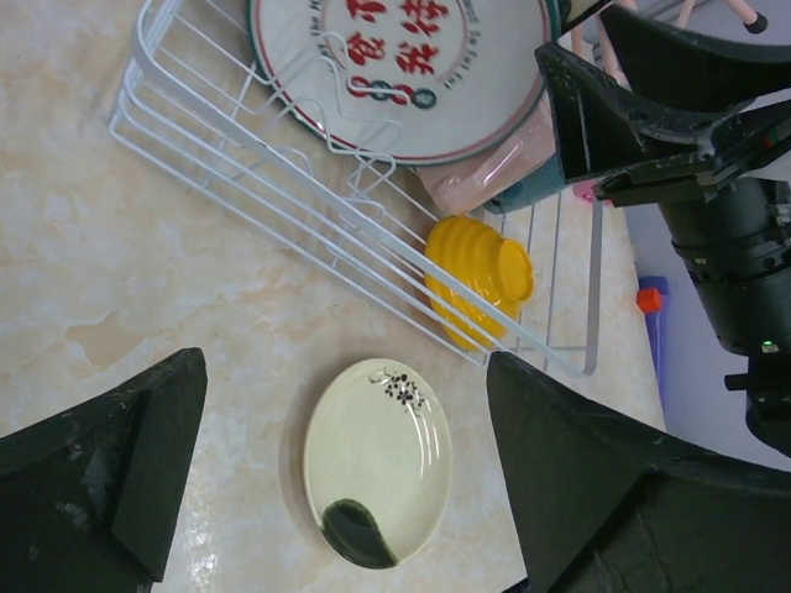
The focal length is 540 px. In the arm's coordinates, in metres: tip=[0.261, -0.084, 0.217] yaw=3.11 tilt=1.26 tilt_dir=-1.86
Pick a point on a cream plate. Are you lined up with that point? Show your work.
Cream plate: pixel (378, 466)
Spot straight below the gripper: (119, 412)
Offset right in the picture ≈ 0.199 m
Offset up in the picture ≈ -0.030 m
Picture right, in the arm's axes = (cos(yaw), sin(yaw)) = (cos(3.11), sin(3.11)) = (-1.000, 0.032)
Picture up, in the arm's axes = (-sin(yaw), cos(yaw)) = (-0.032, -1.000)
Move = offset right × picture right + offset up × picture up = 0.199 × (-1.000, 0.032) + (-0.030) × (-0.032, -1.000) = (-0.198, 0.036) m
Goal = tip + move = (0.261, -0.084) + (-0.198, 0.036) = (0.063, -0.048) m
Length of the move = √((-0.198)² + 0.036²) = 0.201 m
Lined up (within 0.02 m)? 0.201 ≥ 0.02, so no
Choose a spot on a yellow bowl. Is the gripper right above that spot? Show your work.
Yellow bowl: pixel (481, 258)
Spot straight below the gripper: (119, 412)
Offset right in the picture ≈ 0.255 m
Offset up in the picture ≈ 0.135 m
Picture right, in the arm's axes = (cos(yaw), sin(yaw)) = (cos(3.11), sin(3.11)) = (-1.000, 0.032)
Picture up, in the arm's axes = (-sin(yaw), cos(yaw)) = (-0.032, -1.000)
Move = offset right × picture right + offset up × picture up = 0.255 × (-1.000, 0.032) + 0.135 × (-0.032, -1.000) = (-0.259, -0.127) m
Goal = tip + move = (0.261, -0.084) + (-0.259, -0.127) = (0.002, -0.211) m
Length of the move = √((-0.259)² + (-0.127)²) = 0.288 m
Lined up (within 0.02 m)? 0.288 ≥ 0.02, so no
